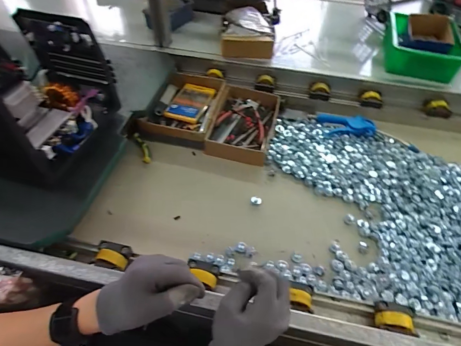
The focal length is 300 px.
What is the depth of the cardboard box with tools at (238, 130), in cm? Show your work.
Edges: (251, 89), (233, 160)
True span across the line of sight: about 18.7 cm
Span in pixels = sqrt((251 - 233)^2 + (160 - 89)^2) = 73 px
Distance = focal length * true span / span in pixels = 300 * 18.7 / 73 = 76.8 cm
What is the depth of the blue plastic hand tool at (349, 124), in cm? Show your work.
Edges: (316, 121), (375, 126)
True span across the line of sight: about 15.0 cm
Span in pixels = sqrt((375 - 316)^2 + (126 - 121)^2) = 59 px
Distance = focal length * true span / span in pixels = 300 * 15.0 / 59 = 76.3 cm
